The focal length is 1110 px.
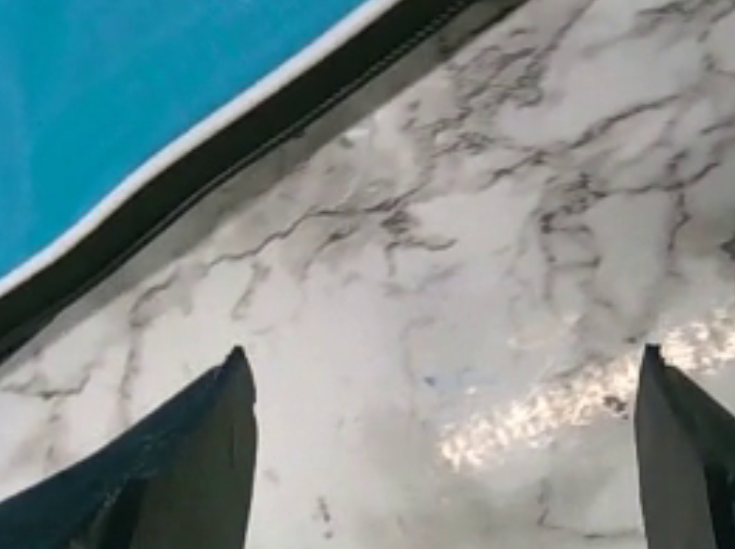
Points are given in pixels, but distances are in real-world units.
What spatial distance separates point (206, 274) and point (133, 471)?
128 mm

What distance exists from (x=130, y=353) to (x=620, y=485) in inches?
4.44

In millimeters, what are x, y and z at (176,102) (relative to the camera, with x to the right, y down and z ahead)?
(-31, -29, 188)

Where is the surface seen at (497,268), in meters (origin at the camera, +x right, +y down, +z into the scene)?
(0.024, -0.001, 0.203)

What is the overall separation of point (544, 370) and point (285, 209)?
2.35 inches

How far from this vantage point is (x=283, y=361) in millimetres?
234

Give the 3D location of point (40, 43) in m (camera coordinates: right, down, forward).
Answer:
(-0.056, -0.040, 0.196)

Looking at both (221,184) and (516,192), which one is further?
(221,184)

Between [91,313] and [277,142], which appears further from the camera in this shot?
[91,313]

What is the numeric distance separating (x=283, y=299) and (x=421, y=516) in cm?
5.3

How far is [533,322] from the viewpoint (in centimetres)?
20.4

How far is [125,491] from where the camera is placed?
10.4 cm

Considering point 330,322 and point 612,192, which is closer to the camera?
point 612,192

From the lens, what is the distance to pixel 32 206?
0.210 metres

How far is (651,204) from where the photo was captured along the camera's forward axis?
18.5 cm

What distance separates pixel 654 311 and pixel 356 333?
0.202 feet

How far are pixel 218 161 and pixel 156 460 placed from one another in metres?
0.100

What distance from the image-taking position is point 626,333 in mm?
196

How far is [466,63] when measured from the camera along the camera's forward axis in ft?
0.630

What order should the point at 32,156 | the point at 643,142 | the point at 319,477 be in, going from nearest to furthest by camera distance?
1. the point at 643,142
2. the point at 32,156
3. the point at 319,477

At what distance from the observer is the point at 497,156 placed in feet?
0.641

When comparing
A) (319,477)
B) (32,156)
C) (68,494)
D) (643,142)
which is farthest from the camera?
(319,477)

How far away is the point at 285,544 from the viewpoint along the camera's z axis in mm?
252
